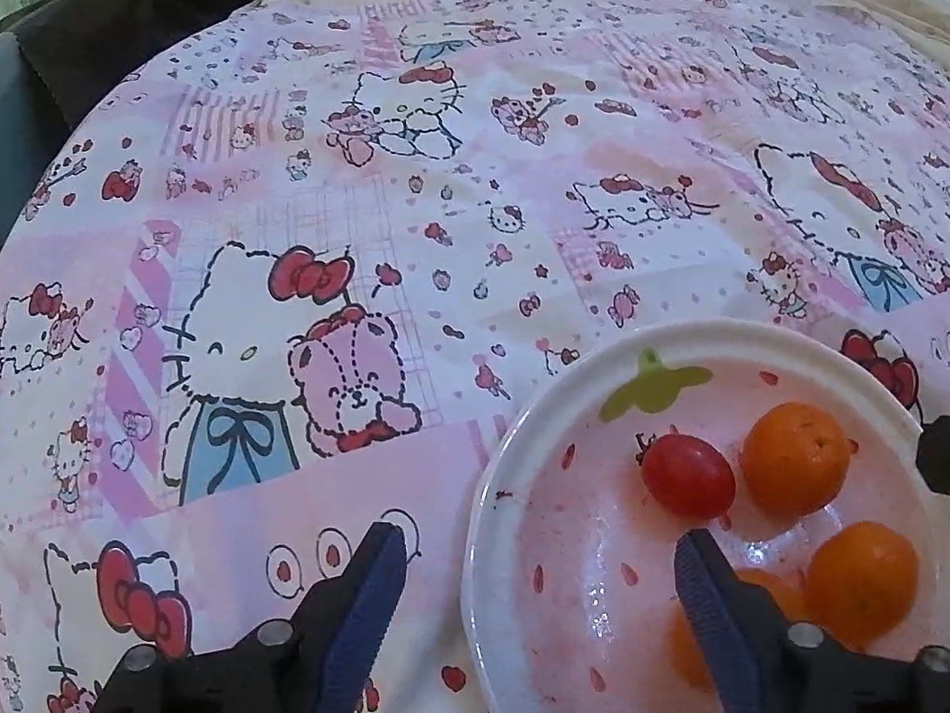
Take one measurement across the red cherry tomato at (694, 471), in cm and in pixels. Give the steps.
Real size ≈ 2.8 cm
Edges: (661, 505), (716, 449)
Size in the image = √((716 - 661)² + (505 - 449)²) = 78 px
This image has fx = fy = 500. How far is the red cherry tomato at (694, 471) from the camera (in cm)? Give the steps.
Depth = focal length × real size / size in the image = 500 × 2.8 / 78 = 17.9 cm
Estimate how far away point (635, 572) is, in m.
0.166
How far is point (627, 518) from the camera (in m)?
0.174
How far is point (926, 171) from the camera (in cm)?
28.7
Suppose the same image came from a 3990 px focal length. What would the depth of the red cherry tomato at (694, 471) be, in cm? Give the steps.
Depth = focal length × real size / size in the image = 3990 × 2.8 / 78 = 143.2 cm
